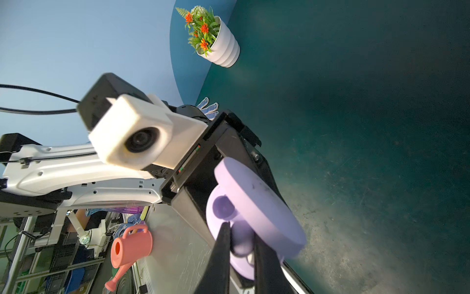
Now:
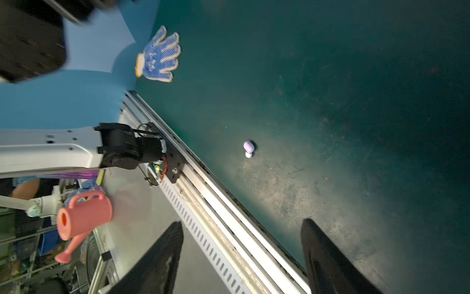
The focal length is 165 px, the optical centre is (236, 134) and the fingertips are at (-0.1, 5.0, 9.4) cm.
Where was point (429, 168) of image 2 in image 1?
[405, 213]
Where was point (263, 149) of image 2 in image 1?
[283, 194]
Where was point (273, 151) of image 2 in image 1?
[291, 196]
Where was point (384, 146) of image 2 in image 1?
[372, 195]
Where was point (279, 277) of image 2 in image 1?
out of view
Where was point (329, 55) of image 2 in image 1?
[326, 127]
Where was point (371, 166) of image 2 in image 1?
[364, 210]
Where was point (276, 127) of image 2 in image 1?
[292, 177]
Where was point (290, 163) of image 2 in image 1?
[305, 206]
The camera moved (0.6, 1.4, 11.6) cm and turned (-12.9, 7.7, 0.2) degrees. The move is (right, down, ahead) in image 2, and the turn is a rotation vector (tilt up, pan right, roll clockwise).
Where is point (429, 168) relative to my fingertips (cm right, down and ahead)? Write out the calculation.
Same point in image 1: (405, 213)
Lens distortion: small
With the camera's turn undone = (405, 213) rotated by (12.9, -7.7, -0.2) degrees = (356, 165)
Parallax in x = 356 − 429 = -73 px
Pixels from centre = 356 − 236 = 120 px
Depth = (focal length × move right − pixels from centre × move ahead) / parallax = (165 × 0.6 − 120 × 11.6) / (-73) = (99 − 1392) / (-73) = -1293 / (-73) = 17.7 cm
Right of the camera ≈ 20.8 cm
Down from the camera ≈ 3.5 cm
Offset = (right, down, depth) − fingertips = (20.8, 3.5, 17.7) − (-0.1, 5.0, 9.4) = (20.9, -1.5, 8.3) cm
Between the fingers? no
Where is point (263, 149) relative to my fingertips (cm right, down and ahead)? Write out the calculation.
Same point in image 1: (283, 194)
Lens distortion: small
With the camera's turn undone = (283, 194) rotated by (12.9, -7.7, -0.2) degrees = (258, 153)
Parallax in x = 258 − 263 = -5 px, too small to triangulate
Depth ≈ 29.0 cm
Right of the camera = (x − centre x) × depth / focal length = (263 − 236) × 29.0 / 165 = 4.7 cm
Down from the camera = (y − centre y) × depth / focal length = (149 − 134) × 29.0 / 165 = 2.6 cm
Offset = (right, down, depth) − fingertips = (4.7, 2.6, 29.0) − (-0.1, 5.0, 9.4) = (4.8, -2.4, 19.6) cm
Between the fingers? no
